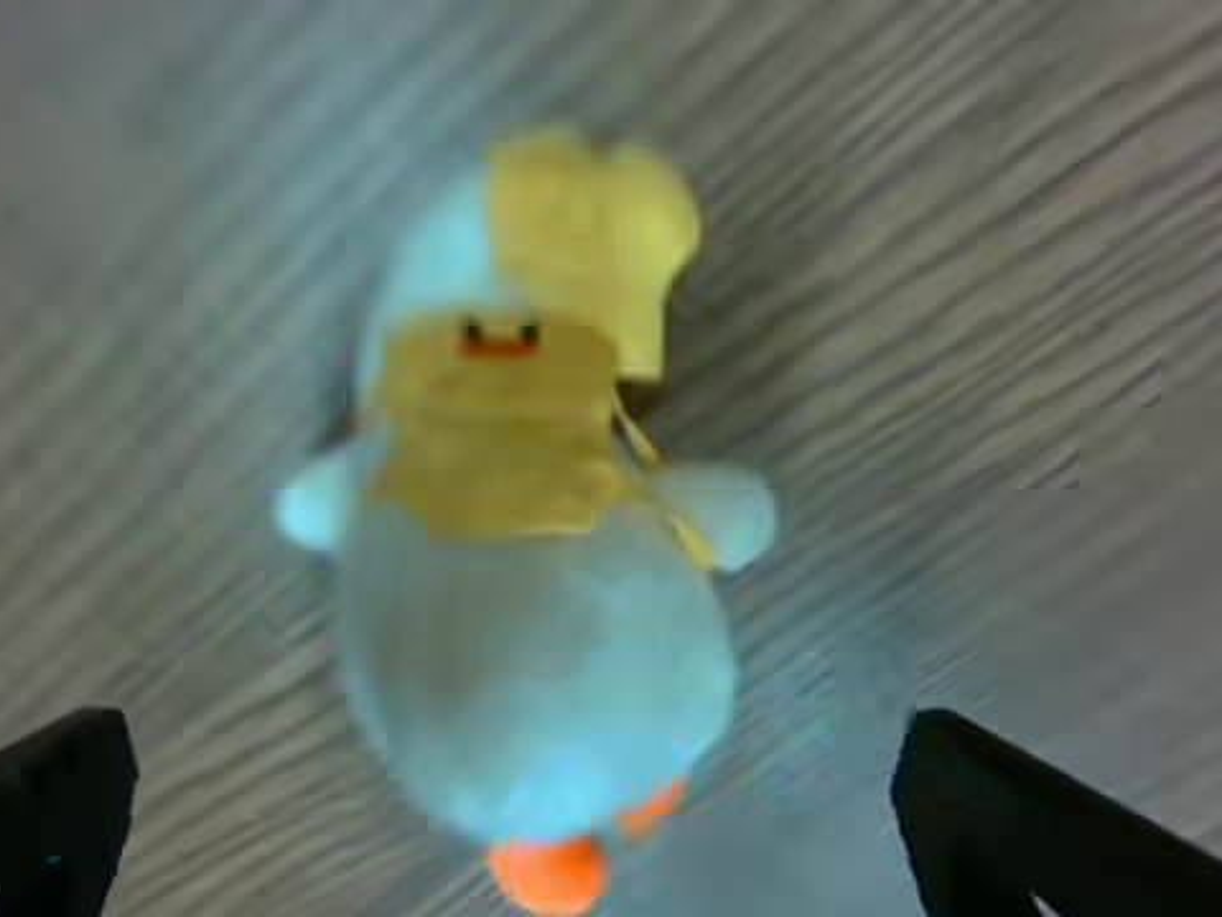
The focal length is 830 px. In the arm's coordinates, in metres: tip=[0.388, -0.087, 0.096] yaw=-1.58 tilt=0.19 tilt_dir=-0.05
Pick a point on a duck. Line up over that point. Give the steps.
Duck: pixel (523, 546)
Spot straight below the gripper: (500, 621)
Error right in the image: about 0.004 m
Error up in the image: about 0.010 m
Image right, in the arm's axes = (cos(yaw), sin(yaw)) = (cos(-1.58), sin(-1.58)) = (-0.009, -1.000)
Image up, in the arm's axes = (-sin(yaw), cos(yaw)) = (1.000, -0.009)
Move = error right * image right + error up * image up = 0.004 * (-0.009, -1.000) + 0.010 * (1.000, -0.009) = (0.010, -0.004) m
New position = tip + move = (0.388, -0.087) + (0.010, -0.004) = (0.398, -0.091) m
Distance to move = sqrt(0.010^2 + (-0.004)^2) = 0.011 m
Lined up before moving (within 0.02 m)? 0.011 < 0.02, so yes
